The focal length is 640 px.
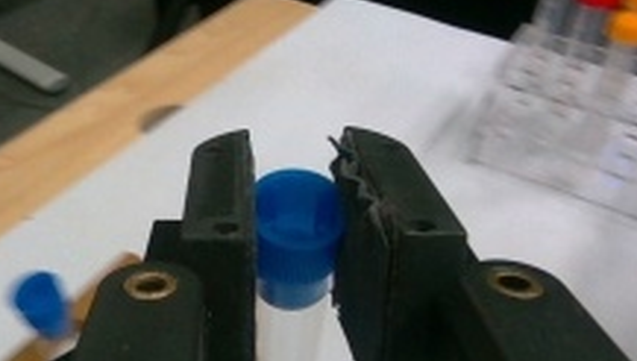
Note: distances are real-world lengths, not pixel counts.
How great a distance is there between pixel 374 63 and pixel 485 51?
0.342 ft

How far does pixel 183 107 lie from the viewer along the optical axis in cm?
51.8

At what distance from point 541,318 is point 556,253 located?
35.0cm

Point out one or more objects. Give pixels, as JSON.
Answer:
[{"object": "clear tube", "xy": [297, 239]}]

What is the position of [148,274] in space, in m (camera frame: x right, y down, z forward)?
(-0.020, 0.011, 0.071)

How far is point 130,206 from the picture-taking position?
39.7cm

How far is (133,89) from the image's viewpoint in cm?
53.3

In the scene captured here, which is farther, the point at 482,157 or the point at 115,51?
the point at 115,51

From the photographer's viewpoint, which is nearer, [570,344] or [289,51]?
[570,344]

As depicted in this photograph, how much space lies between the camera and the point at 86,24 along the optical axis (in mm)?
1839

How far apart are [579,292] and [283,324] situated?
0.316 metres

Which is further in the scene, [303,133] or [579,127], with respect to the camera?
[303,133]

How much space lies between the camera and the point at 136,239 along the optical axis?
0.377m

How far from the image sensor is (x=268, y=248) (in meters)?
0.093

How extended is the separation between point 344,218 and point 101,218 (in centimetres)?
32.5

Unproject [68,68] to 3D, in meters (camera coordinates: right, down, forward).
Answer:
(-0.675, -0.302, 1.646)

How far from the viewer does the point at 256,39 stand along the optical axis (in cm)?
61.1

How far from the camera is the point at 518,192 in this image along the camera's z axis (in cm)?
44.0
